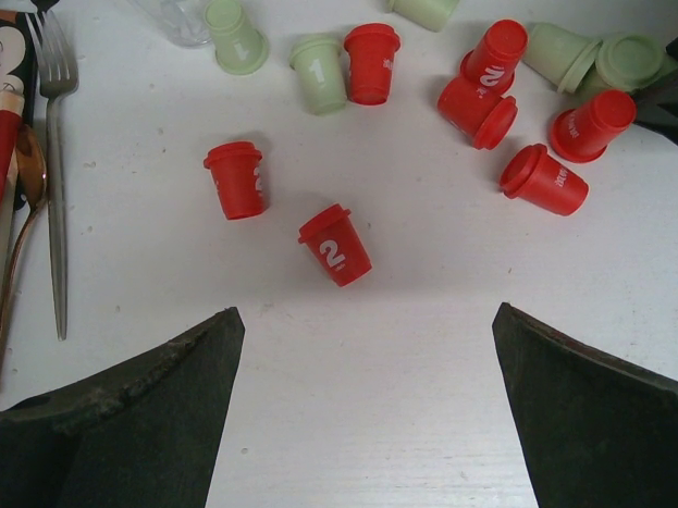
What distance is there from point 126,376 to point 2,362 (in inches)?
10.43

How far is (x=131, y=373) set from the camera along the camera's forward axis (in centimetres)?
8.7

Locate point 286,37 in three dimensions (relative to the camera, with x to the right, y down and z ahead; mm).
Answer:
(-37, -154, 301)

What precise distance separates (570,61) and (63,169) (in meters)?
0.343

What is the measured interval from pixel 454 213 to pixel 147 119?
221 millimetres

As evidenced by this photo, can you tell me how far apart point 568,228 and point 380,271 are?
0.124 meters

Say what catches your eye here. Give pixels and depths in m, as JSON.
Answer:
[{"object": "fork", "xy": [57, 153], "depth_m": 0.290}]

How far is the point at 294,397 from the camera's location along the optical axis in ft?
0.869

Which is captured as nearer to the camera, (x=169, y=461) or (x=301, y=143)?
(x=169, y=461)

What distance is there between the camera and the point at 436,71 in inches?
11.48

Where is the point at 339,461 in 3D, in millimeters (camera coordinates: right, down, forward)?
(0, 127, 258)

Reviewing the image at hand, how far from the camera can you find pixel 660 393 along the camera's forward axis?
0.228ft

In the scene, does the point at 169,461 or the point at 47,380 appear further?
the point at 47,380

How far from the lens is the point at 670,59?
24.9 centimetres

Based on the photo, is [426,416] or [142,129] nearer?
[426,416]

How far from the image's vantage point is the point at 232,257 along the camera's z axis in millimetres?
280

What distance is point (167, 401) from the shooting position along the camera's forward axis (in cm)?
9.0

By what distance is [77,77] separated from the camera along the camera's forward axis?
11.88 inches
